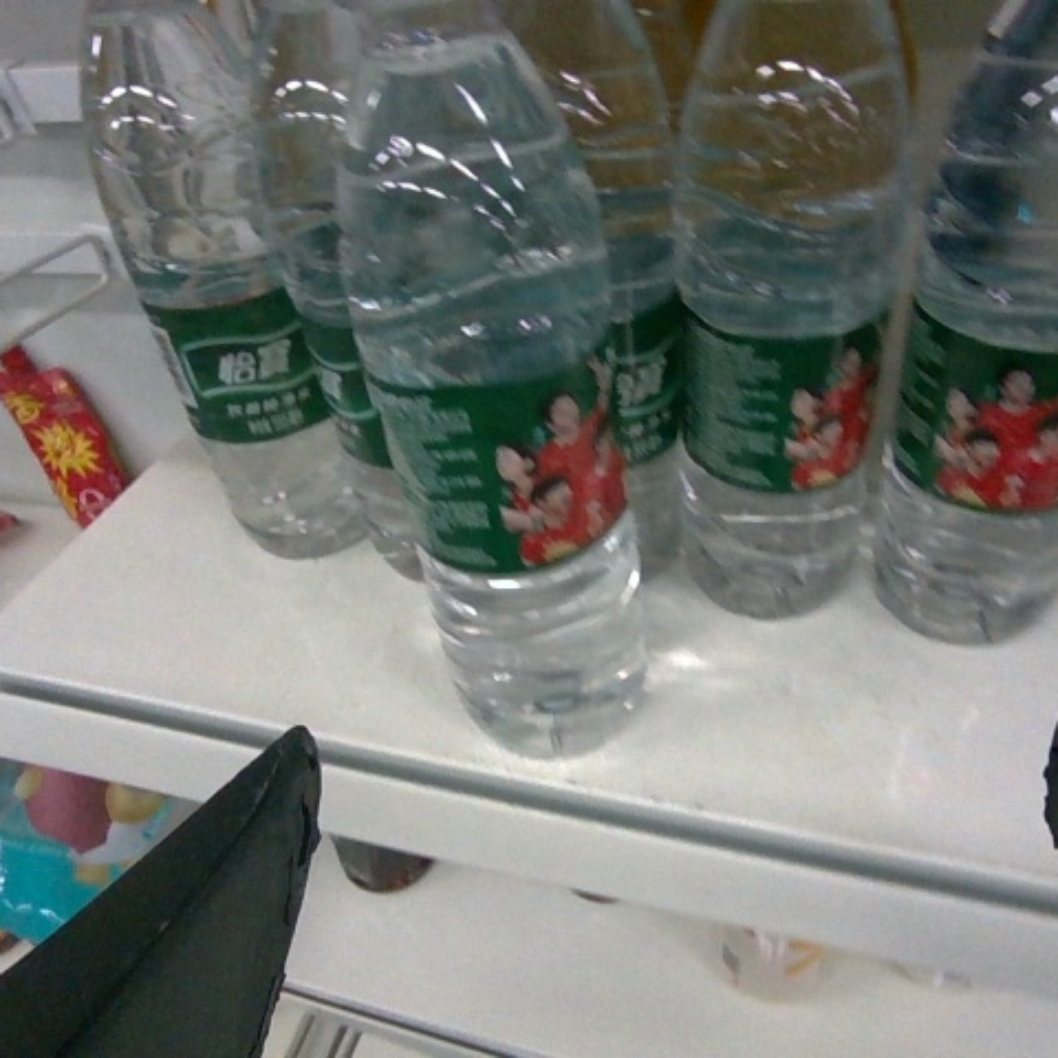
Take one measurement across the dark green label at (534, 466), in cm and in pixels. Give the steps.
Actual size ≈ 5.5 cm
Edge pixels: (401, 478), (623, 459)
Apparent size = sqrt((623 - 401)^2 + (478 - 459)^2) = 223 px
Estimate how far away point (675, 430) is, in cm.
29.6
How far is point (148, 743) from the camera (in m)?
0.319
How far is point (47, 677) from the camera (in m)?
0.336
